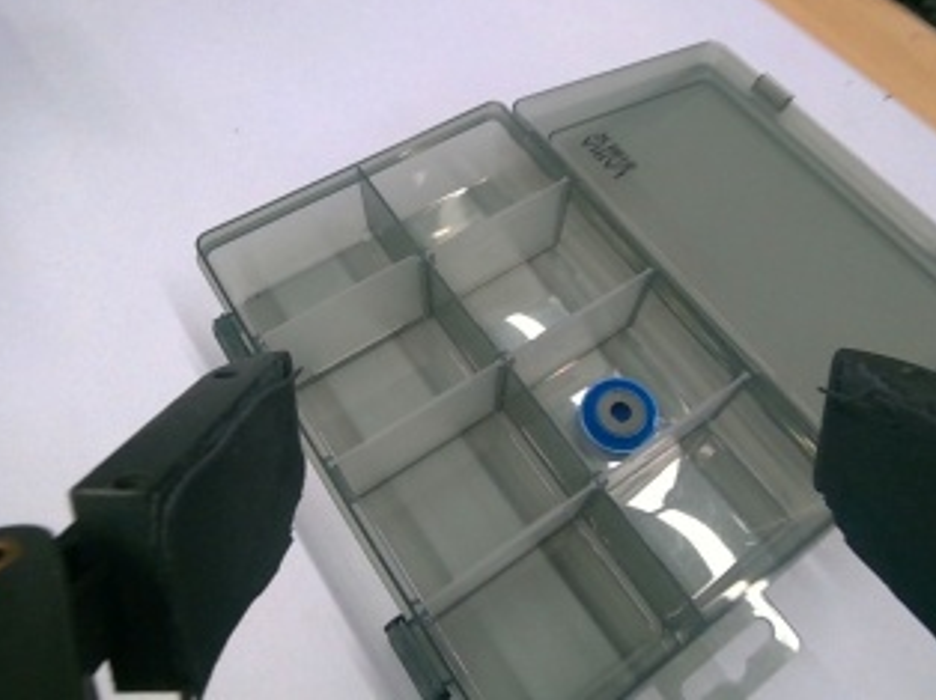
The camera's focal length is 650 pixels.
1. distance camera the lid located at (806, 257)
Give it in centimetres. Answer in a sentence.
The distance from the camera to the lid located at (806, 257) is 27.8 centimetres.
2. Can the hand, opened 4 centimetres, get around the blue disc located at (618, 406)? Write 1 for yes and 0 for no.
1
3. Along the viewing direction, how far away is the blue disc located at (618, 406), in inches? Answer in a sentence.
The blue disc located at (618, 406) appears at a camera distance of 9.5 inches.
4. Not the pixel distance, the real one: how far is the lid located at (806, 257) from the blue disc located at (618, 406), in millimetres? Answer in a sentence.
Between the lid located at (806, 257) and the blue disc located at (618, 406), the distance is 113 millimetres.
